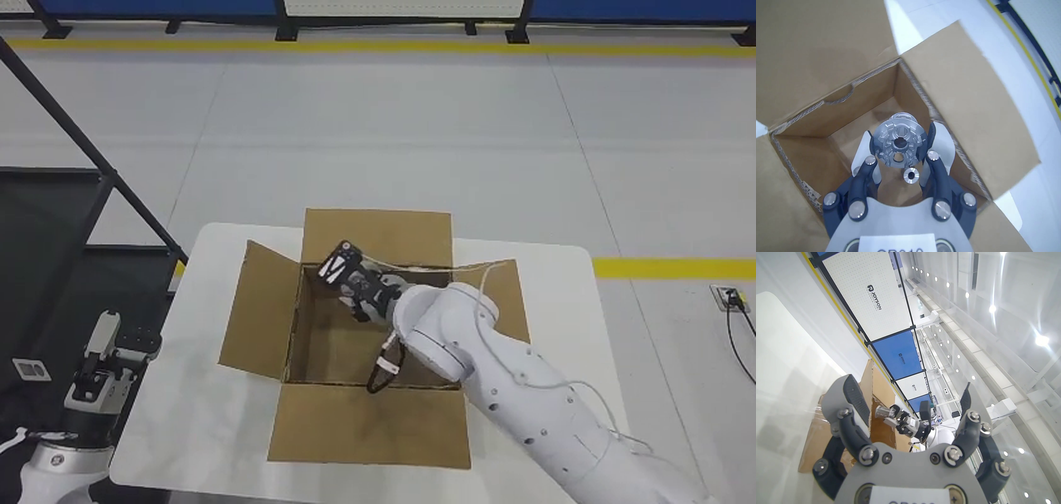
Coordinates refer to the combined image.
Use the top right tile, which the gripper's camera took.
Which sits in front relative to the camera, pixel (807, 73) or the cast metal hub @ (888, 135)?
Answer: The cast metal hub @ (888, 135).
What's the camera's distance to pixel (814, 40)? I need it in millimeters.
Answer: 128 millimeters.
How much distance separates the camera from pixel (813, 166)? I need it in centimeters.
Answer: 19.8 centimeters.
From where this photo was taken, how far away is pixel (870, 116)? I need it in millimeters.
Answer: 323 millimeters.
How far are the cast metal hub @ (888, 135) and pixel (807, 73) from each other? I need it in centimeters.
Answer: 14.1 centimeters.
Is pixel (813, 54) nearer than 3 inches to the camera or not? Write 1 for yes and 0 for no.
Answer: 0
